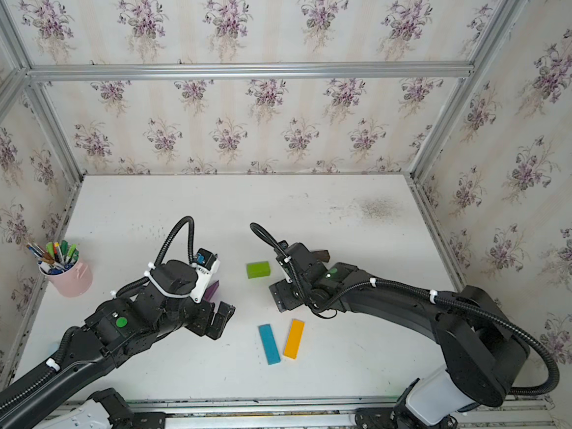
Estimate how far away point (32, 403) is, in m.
0.427
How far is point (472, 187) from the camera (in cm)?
102.0
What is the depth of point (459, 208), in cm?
107.3
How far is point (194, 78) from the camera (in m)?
1.012
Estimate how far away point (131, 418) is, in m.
0.660
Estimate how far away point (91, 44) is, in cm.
92.7
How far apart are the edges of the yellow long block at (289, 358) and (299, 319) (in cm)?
9.4
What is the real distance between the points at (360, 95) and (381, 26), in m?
0.200
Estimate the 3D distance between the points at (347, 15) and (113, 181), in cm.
86.3
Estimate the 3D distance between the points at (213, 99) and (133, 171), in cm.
39.5
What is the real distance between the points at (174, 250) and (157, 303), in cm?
8.2
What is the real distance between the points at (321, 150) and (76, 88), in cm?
77.3
